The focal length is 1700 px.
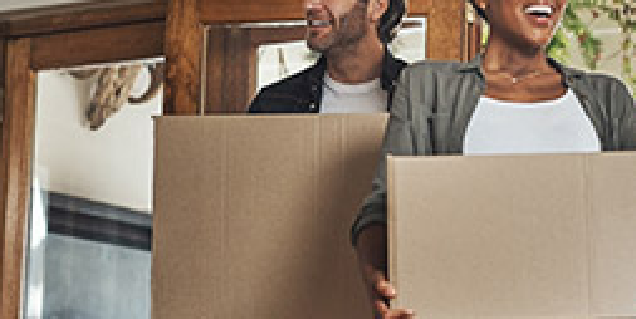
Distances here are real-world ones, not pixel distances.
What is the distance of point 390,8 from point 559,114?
55 cm

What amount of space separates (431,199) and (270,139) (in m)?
0.40

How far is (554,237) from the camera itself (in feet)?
7.43

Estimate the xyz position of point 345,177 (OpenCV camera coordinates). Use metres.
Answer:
(0.04, 0.03, 2.57)

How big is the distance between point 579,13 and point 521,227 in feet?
10.0

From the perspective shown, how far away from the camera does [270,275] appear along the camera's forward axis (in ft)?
8.46

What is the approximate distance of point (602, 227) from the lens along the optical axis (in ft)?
7.40

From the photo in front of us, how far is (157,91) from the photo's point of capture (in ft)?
13.6

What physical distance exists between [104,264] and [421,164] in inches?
79.6

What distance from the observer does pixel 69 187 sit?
14.0ft

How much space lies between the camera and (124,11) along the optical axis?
4.18 meters

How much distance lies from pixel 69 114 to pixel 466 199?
218 centimetres

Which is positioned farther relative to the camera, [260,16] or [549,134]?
[260,16]

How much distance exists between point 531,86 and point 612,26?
9.38 feet

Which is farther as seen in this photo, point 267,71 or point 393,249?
point 267,71

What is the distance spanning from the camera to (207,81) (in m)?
3.84

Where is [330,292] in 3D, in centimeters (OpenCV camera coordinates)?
(2, 20, 254)

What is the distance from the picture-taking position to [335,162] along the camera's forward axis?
8.46 feet

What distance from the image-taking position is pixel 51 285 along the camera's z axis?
424 cm

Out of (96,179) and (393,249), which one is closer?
(393,249)

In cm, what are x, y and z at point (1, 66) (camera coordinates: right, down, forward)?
(-80, -24, 437)
